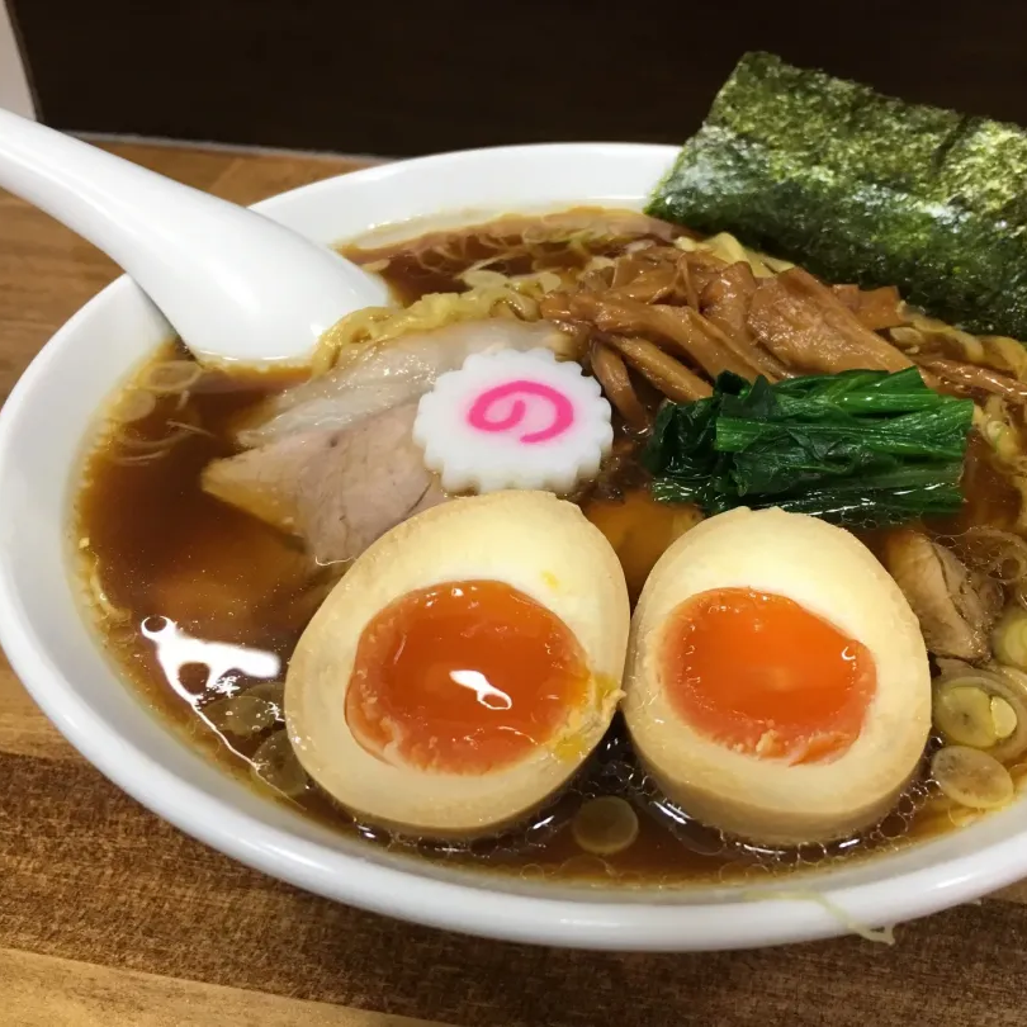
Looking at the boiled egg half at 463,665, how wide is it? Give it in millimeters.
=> about 41mm
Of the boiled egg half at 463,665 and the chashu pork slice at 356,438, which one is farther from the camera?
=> the chashu pork slice
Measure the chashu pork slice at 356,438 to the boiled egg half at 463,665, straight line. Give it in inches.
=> about 2.5in
